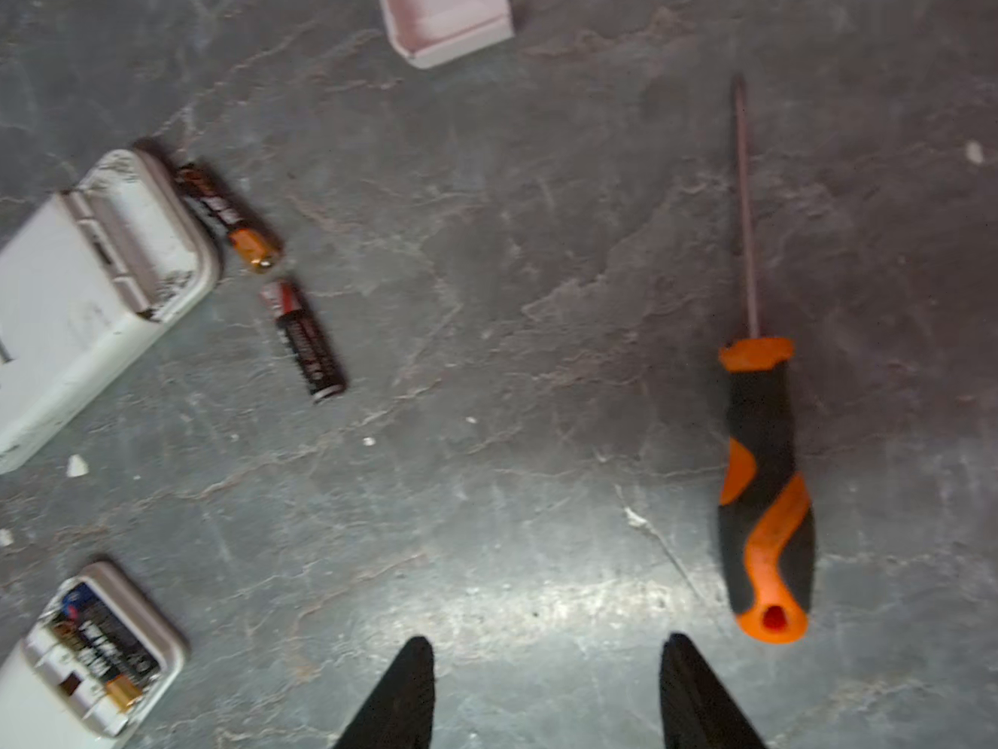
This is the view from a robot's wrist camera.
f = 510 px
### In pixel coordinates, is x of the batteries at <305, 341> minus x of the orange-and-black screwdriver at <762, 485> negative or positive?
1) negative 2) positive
1)

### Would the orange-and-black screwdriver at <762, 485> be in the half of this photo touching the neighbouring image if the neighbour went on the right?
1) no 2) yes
2)

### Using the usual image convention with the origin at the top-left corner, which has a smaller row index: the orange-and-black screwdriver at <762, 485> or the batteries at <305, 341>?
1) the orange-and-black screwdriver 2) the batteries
2)

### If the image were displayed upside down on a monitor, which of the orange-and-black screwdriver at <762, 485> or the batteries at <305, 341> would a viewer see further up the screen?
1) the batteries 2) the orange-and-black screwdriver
2)

